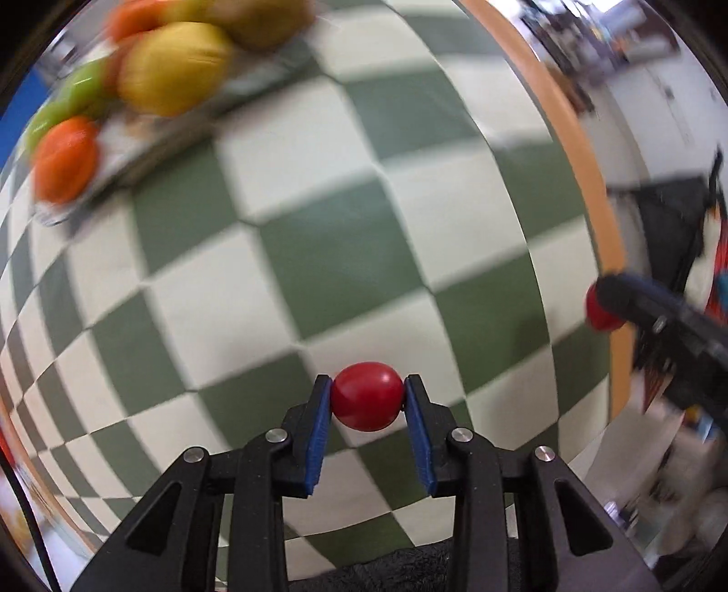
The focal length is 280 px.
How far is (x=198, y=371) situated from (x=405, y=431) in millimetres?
136

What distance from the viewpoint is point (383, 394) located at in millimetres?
99

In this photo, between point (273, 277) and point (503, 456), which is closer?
point (503, 456)

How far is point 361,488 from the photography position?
0.558 feet

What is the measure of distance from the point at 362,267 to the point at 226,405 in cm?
11.9

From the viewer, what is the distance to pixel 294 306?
0.490ft

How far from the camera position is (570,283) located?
0.171 m

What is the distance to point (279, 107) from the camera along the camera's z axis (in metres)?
0.132

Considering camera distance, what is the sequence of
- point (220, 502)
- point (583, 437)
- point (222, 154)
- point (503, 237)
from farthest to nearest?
point (583, 437)
point (503, 237)
point (222, 154)
point (220, 502)

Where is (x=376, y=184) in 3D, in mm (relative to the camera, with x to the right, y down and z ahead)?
(6, -70, 146)

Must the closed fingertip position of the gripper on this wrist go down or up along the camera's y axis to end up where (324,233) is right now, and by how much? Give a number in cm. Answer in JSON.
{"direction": "up", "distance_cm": 7.6}

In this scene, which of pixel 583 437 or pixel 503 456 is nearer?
pixel 503 456

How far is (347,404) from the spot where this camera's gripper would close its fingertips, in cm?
3.2

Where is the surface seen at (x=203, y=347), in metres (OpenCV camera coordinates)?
(-0.097, 0.023, 0.145)

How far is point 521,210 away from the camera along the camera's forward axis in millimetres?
159

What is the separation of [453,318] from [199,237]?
0.517 feet

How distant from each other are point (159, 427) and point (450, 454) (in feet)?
0.642

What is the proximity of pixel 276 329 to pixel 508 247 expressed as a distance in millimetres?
151

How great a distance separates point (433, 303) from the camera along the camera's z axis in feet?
0.520

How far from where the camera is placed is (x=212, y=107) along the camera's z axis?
0.410 ft

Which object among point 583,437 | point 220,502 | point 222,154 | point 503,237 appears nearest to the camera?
point 220,502

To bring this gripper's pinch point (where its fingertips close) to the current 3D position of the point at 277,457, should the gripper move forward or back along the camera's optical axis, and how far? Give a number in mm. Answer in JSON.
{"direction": "back", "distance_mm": 68}

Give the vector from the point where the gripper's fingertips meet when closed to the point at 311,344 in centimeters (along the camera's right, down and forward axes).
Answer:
(-3.0, -1.6, 2.3)

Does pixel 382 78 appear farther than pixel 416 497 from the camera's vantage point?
No

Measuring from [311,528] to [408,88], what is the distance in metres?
0.330

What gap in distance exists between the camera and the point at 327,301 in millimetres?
151

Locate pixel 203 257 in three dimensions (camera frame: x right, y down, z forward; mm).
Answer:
(-94, -30, 139)
